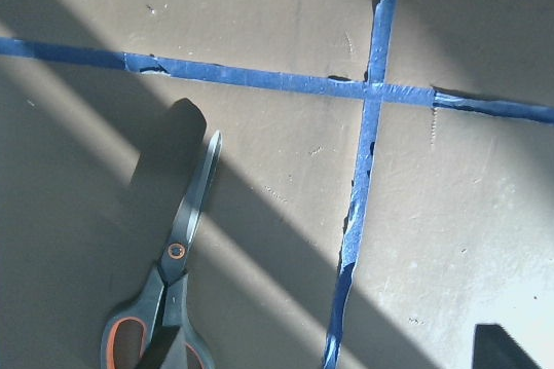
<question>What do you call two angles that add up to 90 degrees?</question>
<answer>Complementary angles</answer>
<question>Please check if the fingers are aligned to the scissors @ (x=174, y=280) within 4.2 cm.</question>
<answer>no</answer>
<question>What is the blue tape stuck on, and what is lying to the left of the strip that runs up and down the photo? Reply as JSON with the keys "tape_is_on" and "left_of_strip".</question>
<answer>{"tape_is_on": "a grey, scuffed surface", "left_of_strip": "a pair of scissors"}</answer>
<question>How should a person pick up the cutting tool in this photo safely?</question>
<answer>Keep the blades closed and pick it up by the handles, with the tip pointing away from people.</answer>
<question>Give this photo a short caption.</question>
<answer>Scissors beside crossed blue tape</answer>
